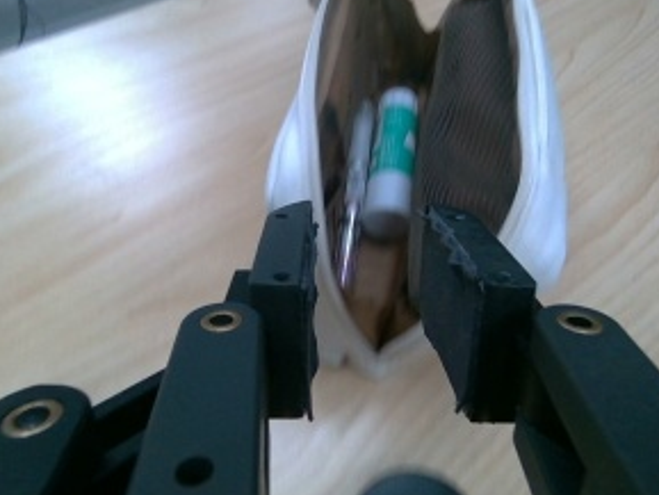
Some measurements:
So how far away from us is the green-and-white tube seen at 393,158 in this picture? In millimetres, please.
Depth: 262 mm.
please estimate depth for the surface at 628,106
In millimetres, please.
About 347 mm from the camera.
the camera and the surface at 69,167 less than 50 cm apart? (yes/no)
yes
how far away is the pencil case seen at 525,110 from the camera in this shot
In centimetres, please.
The camera is 16.3 cm from the pencil case seen at 525,110.
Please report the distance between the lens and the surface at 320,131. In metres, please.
The depth is 0.166 m.
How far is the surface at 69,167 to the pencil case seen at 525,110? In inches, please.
That's roughly 9.7 in.
